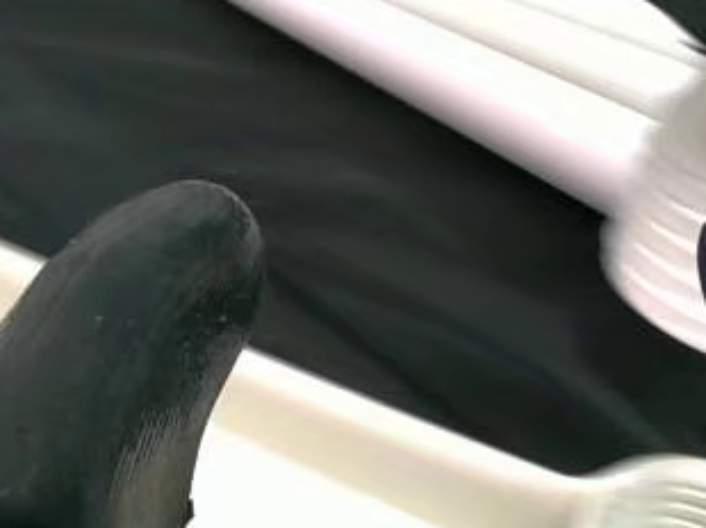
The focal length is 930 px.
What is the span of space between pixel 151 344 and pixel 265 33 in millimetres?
360

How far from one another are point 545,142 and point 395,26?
9.5cm

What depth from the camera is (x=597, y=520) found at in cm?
20.9

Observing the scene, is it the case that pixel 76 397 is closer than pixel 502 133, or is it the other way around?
pixel 76 397

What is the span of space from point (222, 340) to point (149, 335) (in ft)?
0.06

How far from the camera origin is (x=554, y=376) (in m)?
0.25

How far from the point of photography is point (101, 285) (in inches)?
2.88

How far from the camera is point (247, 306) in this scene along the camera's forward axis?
98mm

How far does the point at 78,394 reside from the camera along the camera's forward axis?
0.209 ft

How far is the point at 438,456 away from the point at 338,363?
0.141 feet

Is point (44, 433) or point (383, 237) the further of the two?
point (383, 237)

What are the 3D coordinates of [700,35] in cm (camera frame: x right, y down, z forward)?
(5.7, -3.7, 14.4)

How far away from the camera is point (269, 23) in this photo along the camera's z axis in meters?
0.42

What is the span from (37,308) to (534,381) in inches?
7.62

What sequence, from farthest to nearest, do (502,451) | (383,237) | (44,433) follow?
(383,237)
(502,451)
(44,433)

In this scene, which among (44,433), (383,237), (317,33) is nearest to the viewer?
(44,433)

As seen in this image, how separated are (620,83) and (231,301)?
0.884 feet

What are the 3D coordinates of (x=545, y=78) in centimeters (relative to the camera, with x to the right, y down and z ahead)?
(7.1, -6.8, 33.1)

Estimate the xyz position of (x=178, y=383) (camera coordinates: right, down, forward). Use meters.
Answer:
(-0.014, 0.009, 0.076)

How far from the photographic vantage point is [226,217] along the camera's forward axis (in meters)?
0.09

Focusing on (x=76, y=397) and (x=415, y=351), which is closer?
(x=76, y=397)

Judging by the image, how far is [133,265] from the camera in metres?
0.08

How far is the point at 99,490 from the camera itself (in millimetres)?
62
